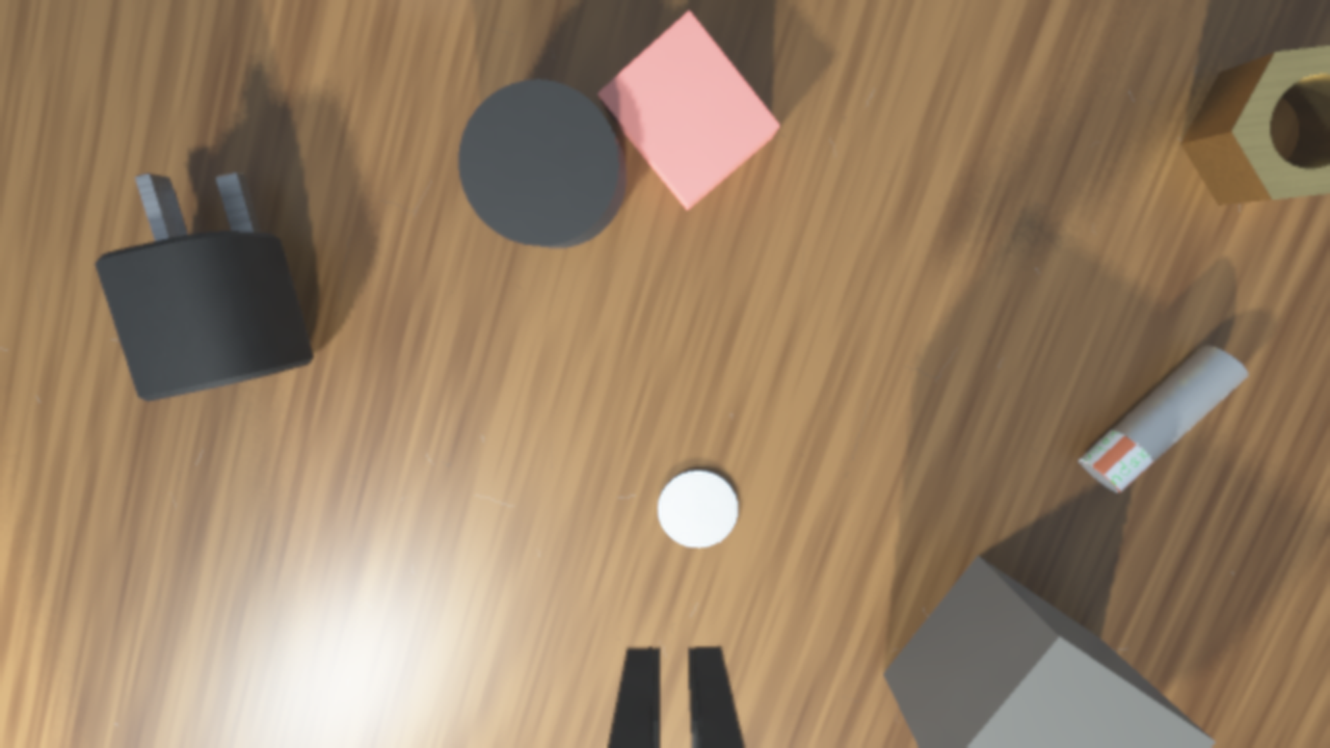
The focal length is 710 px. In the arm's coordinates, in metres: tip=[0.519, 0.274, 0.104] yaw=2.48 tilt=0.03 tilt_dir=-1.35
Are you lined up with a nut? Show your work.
Nut: pixel (1241, 129)
Spot straight below the gripper: (677, 516)
Error right in the image ≈ 0.155 m
Error up in the image ≈ 0.114 m
Image right, in the arm's axes = (cos(yaw), sin(yaw)) = (cos(2.48), sin(2.48)) = (-0.789, 0.614)
Image up, in the arm's axes = (-sin(yaw), cos(yaw)) = (-0.614, -0.789)
Move = error right × image right + error up × image up = 0.155 × (-0.789, 0.614) + 0.114 × (-0.614, -0.789) = (-0.192, 0.005) m
New position = tip + move = (0.519, 0.274) + (-0.192, 0.005) = (0.327, 0.279) m
Length of the move = √((-0.192)² + 0.005²) = 0.192 m
Lined up (within 0.02 m)? 0.192 ≥ 0.02, so no
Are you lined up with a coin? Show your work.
Coin: pixel (697, 508)
Spot straight below the gripper: (677, 516)
Error right in the image ≈ 0.007 m
Error up in the image ≈ 0.003 m
Image right, in the arm's axes = (cos(yaw), sin(yaw)) = (cos(2.48), sin(2.48)) = (-0.789, 0.614)
Image up, in the arm's axes = (-sin(yaw), cos(yaw)) = (-0.614, -0.789)
Move = error right × image right + error up × image up = 0.007 × (-0.789, 0.614) + 0.003 × (-0.614, -0.789) = (-0.007, 0.002) m
New position = tip + move = (0.519, 0.274) + (-0.007, 0.002) = (0.512, 0.276) m
Length of the move = √((-0.007)² + 0.002²) = 0.007 m
Lined up (within 0.02 m)? 0.007 < 0.02, so yes
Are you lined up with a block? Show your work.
Block: pixel (1025, 678)
Spot straight below the gripper: (677, 516)
Error right in the image ≈ 0.091 m
Error up in the image ≈ -0.027 m
Image right, in the arm's axes = (cos(yaw), sin(yaw)) = (cos(2.48), sin(2.48)) = (-0.789, 0.614)
Image up, in the arm's axes = (-sin(yaw), cos(yaw)) = (-0.614, -0.789)
Move = error right × image right + error up × image up = 0.091 × (-0.789, 0.614) + (-0.027) × (-0.614, -0.789) = (-0.055, 0.077) m
New position = tip + move = (0.519, 0.274) + (-0.055, 0.077) = (0.464, 0.351) m
Length of the move = √((-0.055)² + 0.077²) = 0.095 m
Lined up (within 0.02 m)? 0.095 ≥ 0.02, so no
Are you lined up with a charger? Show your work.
Charger: pixel (202, 298)
Spot straight below the gripper: (677, 516)
Error right in the image ≈ -0.123 m
Error up in the image ≈ 0.075 m
Image right, in the arm's axes = (cos(yaw), sin(yaw)) = (cos(2.48), sin(2.48)) = (-0.789, 0.614)
Image up, in the arm's axes = (-sin(yaw), cos(yaw)) = (-0.614, -0.789)
Move = error right × image right + error up × image up = -0.123 × (-0.789, 0.614) + 0.075 × (-0.614, -0.789) = (0.051, -0.135) m
New position = tip + move = (0.519, 0.274) + (0.051, -0.135) = (0.570, 0.139) m
Length of the move = √(0.051² + (-0.135)²) = 0.144 m
Lined up (within 0.02 m)? 0.144 ≥ 0.02, so no
